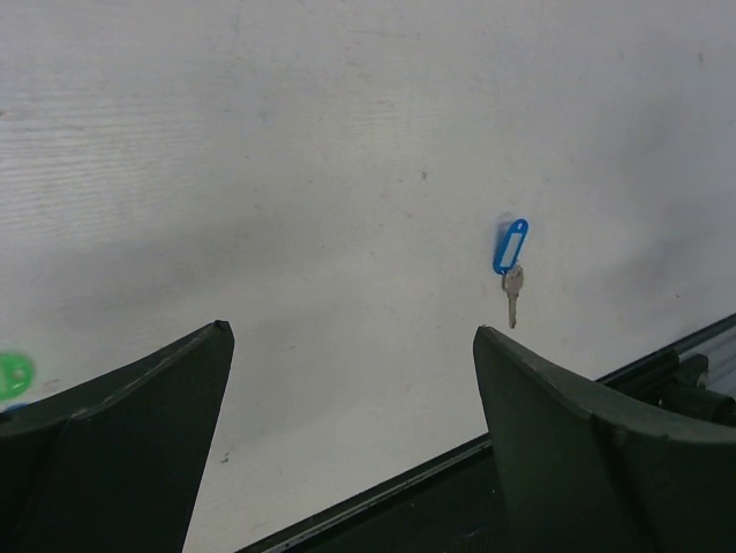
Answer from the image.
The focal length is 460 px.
Prompt: From the camera's viewpoint, is pixel [252, 492] closer in than pixel [700, 21]? Answer in JSON.
Response: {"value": true}

Prompt: Estimate depth: pixel [256, 249]. Give it in m. Answer in JSON.
Response: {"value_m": 0.268}

Prompt: What's the depth to pixel [636, 87]? Give it in m. Answer in JSON.
Response: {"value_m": 0.438}

Prompt: how far is pixel [252, 492] from pixel [636, 87] in real life
Give it in m. Answer in JSON.
Response: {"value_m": 0.487}

Prompt: Can you tell how far pixel [164, 391] is from the camera? Give it in m. Answer in JSON.
Response: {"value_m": 0.103}

